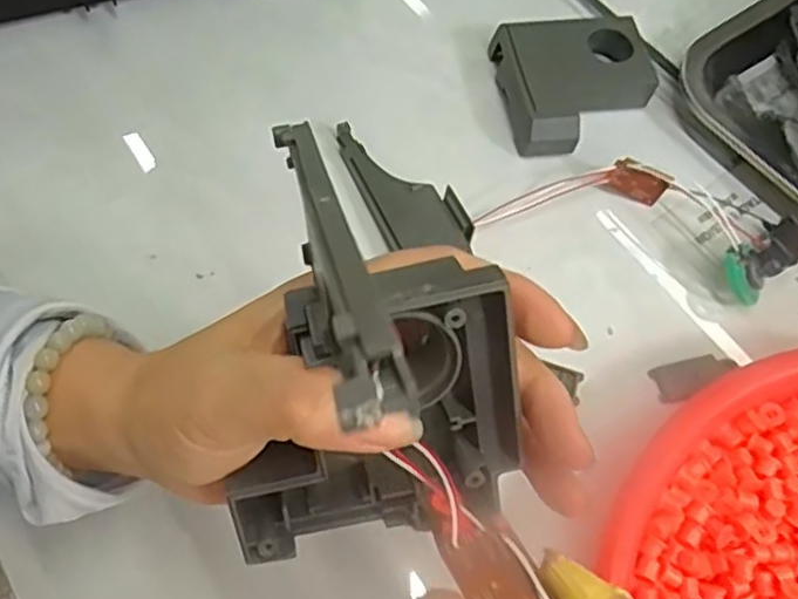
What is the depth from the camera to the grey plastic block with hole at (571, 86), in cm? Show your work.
Edge pixels: (496, 84), (658, 84)
Actual span across the line of sight ~ 8.5 cm
Span in pixels = 658 - 496 = 162 px
Focal length ~ 730 px
Depth = focal length * actual span / span in pixels = 730 * 8.5 / 162 = 38.3 cm
